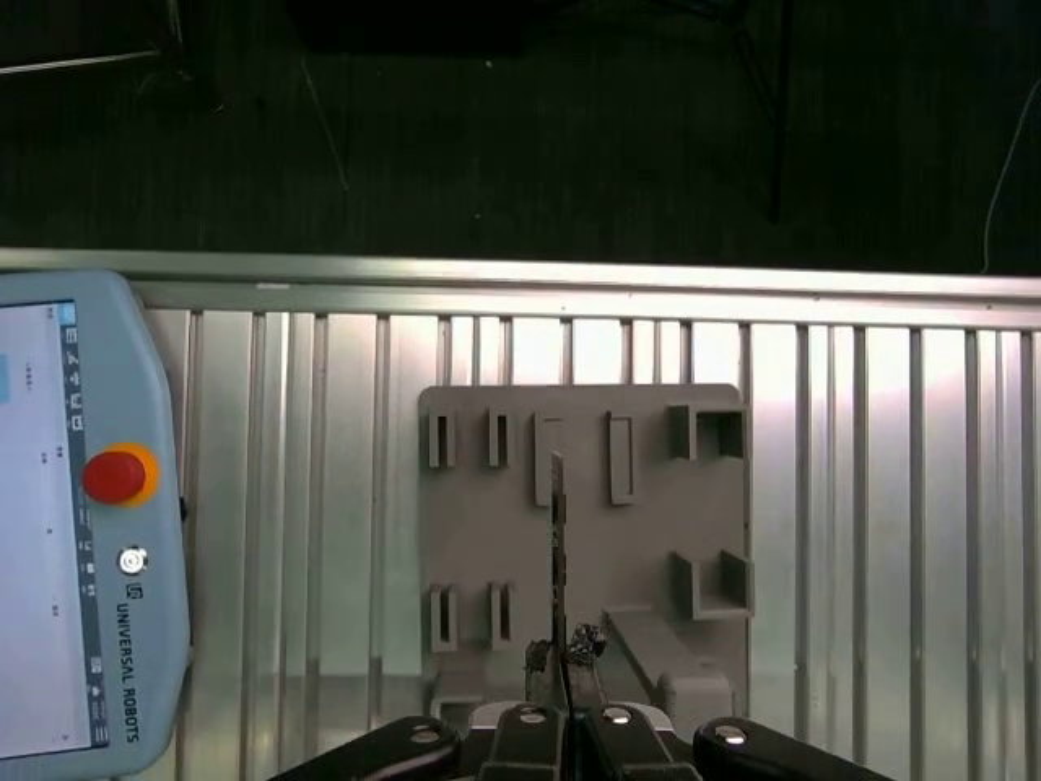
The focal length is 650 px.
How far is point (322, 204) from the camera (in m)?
1.200
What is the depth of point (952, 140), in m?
1.272
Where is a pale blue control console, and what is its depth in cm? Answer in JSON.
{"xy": [91, 554], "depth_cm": 37.1}
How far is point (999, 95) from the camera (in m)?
1.286
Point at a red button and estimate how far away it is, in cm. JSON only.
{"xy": [114, 475], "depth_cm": 35.0}
